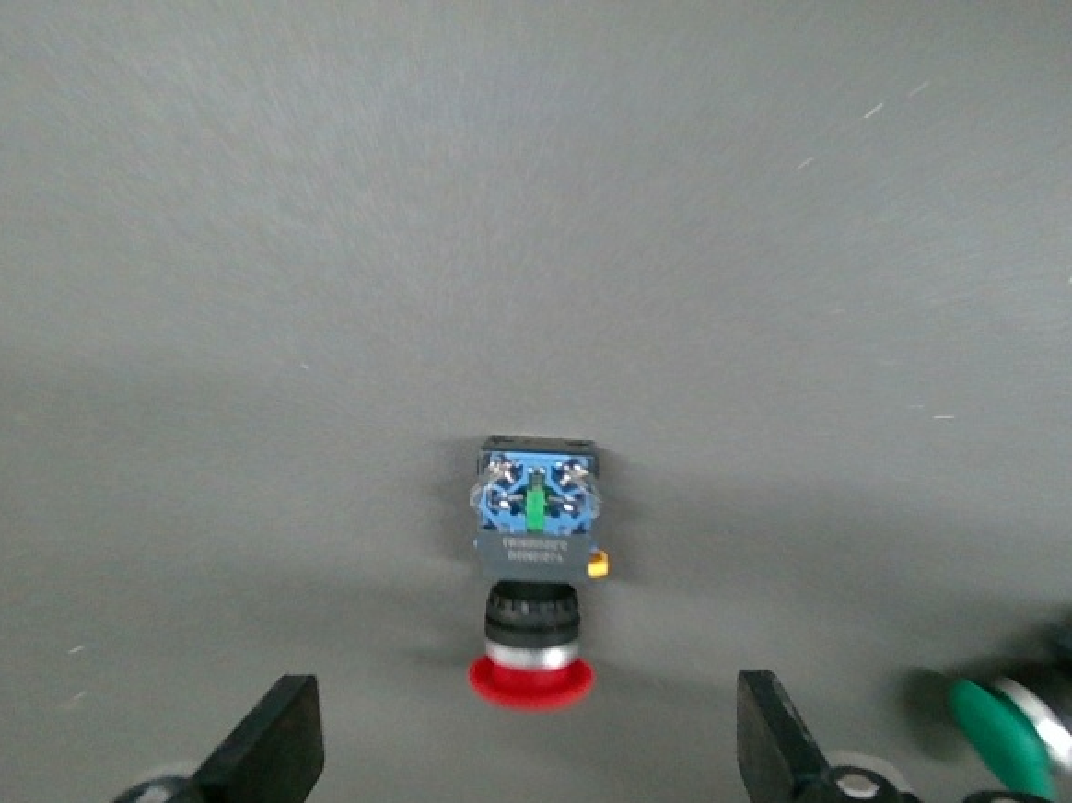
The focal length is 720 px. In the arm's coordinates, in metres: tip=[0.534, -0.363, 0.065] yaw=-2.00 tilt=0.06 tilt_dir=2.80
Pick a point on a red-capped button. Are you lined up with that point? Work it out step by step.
Red-capped button: at (531, 560)
Spot straight below the gripper: (540, 641)
Error right in the picture: about -0.003 m
Error up in the picture: about 0.025 m
Picture right, in the arm's axes = (cos(yaw), sin(yaw)) = (cos(-2.00), sin(-2.00)) = (-0.416, -0.909)
Picture up, in the arm's axes = (-sin(yaw), cos(yaw)) = (0.909, -0.416)
Move = error right * picture right + error up * picture up = -0.003 * (-0.416, -0.909) + 0.025 * (0.909, -0.416) = (0.024, -0.008) m
New position = tip + move = (0.534, -0.363) + (0.024, -0.008) = (0.558, -0.371) m
Length of the move = sqrt(0.024^2 + (-0.008)^2) = 0.025 m
Lined up (within 0.02 m)? 0.025 >= 0.02, so no
